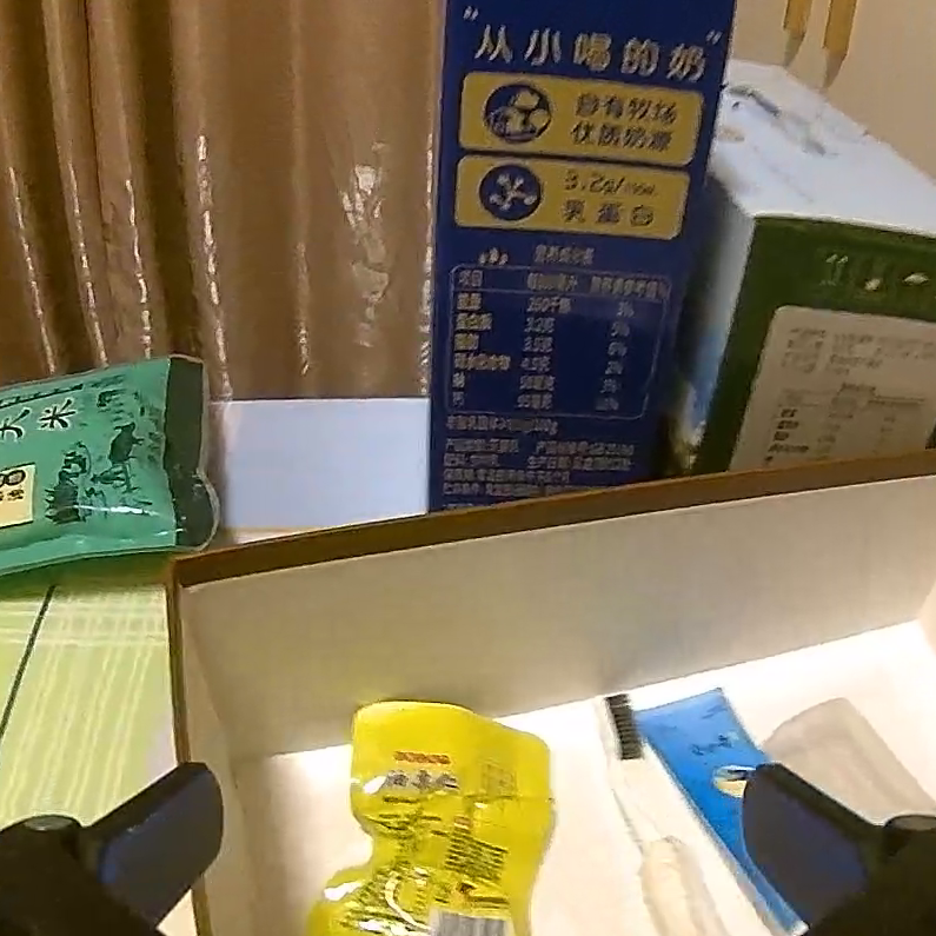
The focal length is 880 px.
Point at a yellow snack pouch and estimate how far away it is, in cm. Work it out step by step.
Location: (435, 835)
Endpoints: (356, 821), (542, 863)
Span in pixels = sqrt((542 - 356)**2 + (863 - 821)**2) = 191 px
Actual span ~ 7.1 cm
Distance = focal length * actual span / span in pixels = 880 * 7.1 / 191 = 32.7 cm
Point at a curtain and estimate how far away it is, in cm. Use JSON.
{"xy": [22, 46], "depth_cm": 95.3}
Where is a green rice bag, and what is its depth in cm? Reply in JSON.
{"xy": [22, 493], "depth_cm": 37.2}
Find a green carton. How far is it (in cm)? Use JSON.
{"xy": [847, 352], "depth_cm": 31.4}
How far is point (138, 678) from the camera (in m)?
0.365
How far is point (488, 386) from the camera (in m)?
0.329
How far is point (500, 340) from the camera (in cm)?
31.5
